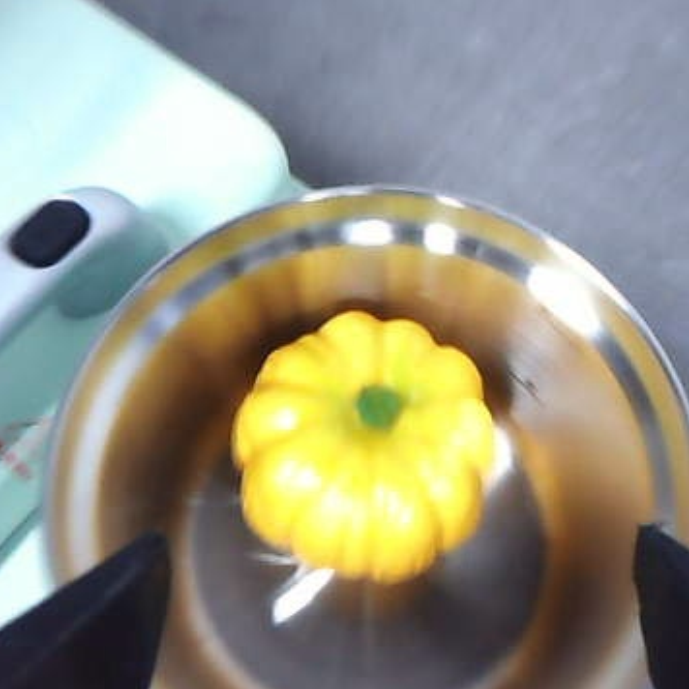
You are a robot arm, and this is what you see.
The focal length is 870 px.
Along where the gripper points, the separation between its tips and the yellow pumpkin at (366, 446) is 11 cm.
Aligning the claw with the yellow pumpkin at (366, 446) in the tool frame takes 1 cm left and 4 cm down.
